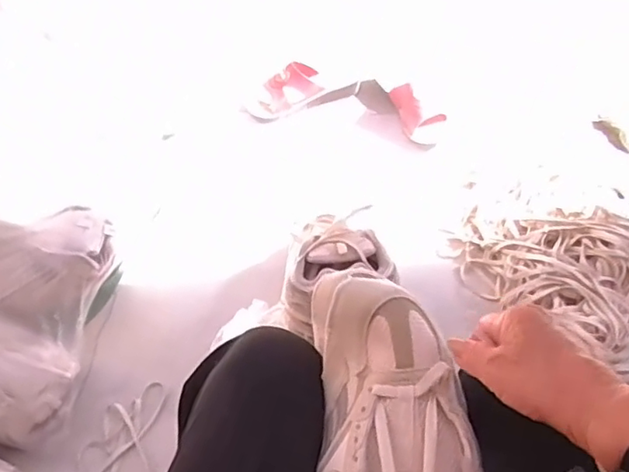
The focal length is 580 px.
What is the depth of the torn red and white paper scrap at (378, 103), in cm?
111.5
